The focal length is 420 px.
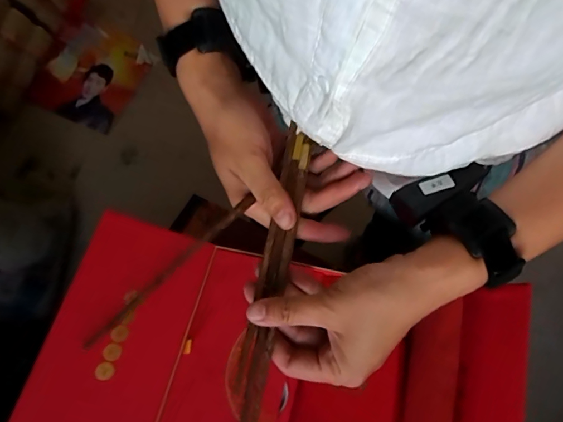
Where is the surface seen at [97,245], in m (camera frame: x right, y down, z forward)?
(-0.230, 0.045, 0.554)

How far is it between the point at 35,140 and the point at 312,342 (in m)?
1.499

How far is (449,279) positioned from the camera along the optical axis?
0.261m

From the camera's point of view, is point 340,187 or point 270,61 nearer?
point 270,61

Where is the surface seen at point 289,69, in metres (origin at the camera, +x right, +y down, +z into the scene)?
(0.006, -0.093, 0.279)

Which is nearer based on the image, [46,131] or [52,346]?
[52,346]

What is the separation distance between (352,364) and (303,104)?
0.178 meters

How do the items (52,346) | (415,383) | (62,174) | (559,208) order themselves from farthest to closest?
(62,174) > (52,346) > (415,383) > (559,208)

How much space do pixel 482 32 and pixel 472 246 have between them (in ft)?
0.442

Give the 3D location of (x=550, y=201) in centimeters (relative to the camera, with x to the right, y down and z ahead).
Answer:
(17.8, -0.6, 26.0)

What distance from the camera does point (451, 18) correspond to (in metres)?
0.189

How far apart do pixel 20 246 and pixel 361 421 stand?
1.033 meters

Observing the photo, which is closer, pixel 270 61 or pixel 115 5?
pixel 270 61

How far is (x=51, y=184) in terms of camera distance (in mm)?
1464

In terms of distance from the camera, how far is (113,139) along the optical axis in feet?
5.062

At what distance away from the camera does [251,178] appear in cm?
31.1

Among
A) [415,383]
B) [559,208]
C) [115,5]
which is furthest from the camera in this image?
[115,5]

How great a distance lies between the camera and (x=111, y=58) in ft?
5.535

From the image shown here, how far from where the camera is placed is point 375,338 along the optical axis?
268 mm

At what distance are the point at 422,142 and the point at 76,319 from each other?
45.9cm

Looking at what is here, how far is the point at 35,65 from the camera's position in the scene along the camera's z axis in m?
1.619

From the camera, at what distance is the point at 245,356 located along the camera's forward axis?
293 mm

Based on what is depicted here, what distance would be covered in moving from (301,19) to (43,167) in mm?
1480
